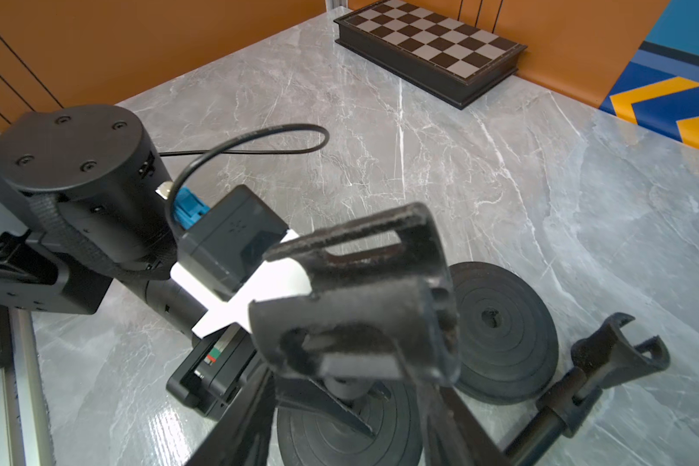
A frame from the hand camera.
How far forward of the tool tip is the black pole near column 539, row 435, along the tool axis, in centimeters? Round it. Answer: Approximately 5 cm.
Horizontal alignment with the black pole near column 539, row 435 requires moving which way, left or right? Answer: Easy: right.
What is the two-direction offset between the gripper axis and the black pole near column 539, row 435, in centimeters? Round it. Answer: Shift 13 cm right and 13 cm down.
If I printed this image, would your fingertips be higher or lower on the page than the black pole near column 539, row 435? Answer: In the image, the fingertips appear higher than the black pole near column 539, row 435.
